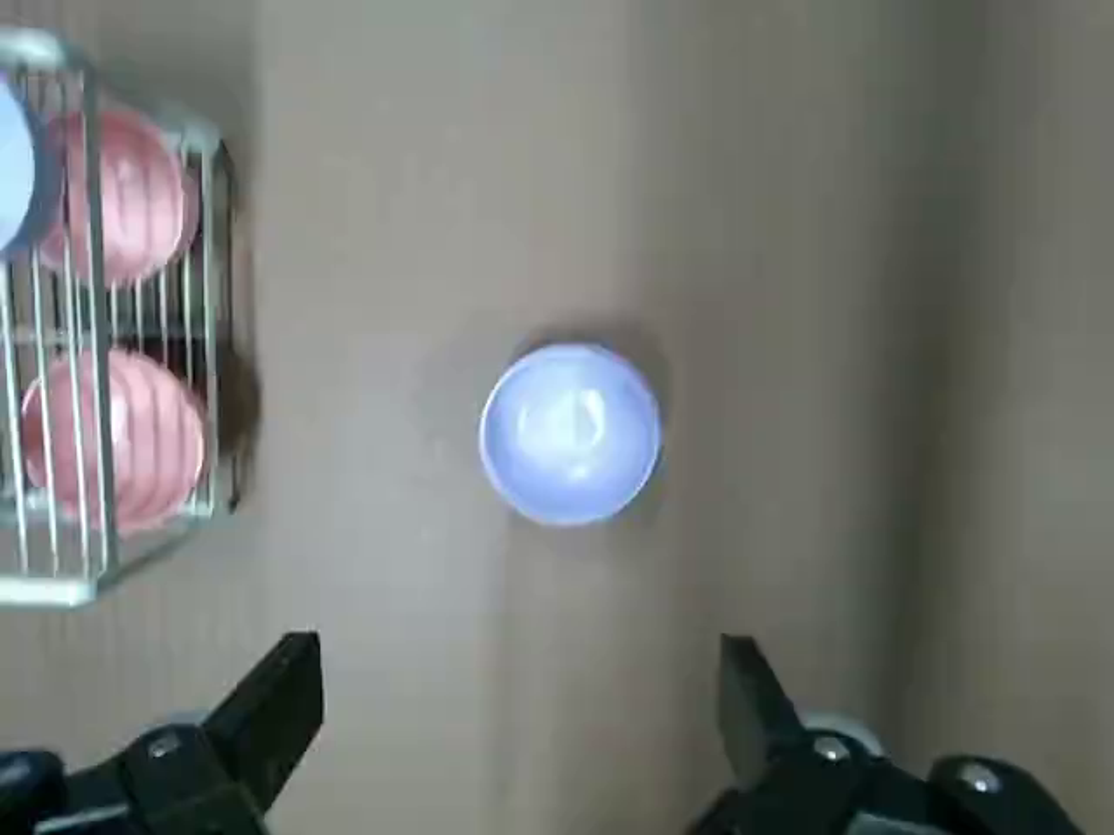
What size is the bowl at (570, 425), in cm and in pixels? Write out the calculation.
Actual span ≈ 14.4 cm
Edges: (570, 343), (570, 526)
Span in pixels = 526 - 343 = 183 px
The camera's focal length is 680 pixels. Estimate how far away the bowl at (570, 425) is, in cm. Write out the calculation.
Depth = focal length × actual span / span in pixels = 680 × 14.4 / 183 = 53.5 cm
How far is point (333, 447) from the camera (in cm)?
56.3
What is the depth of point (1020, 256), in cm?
54.0
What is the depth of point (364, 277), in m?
0.54
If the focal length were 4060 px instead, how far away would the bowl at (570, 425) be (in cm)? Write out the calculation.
Depth = focal length × actual span / span in pixels = 4060 × 14.4 / 183 = 319.5 cm
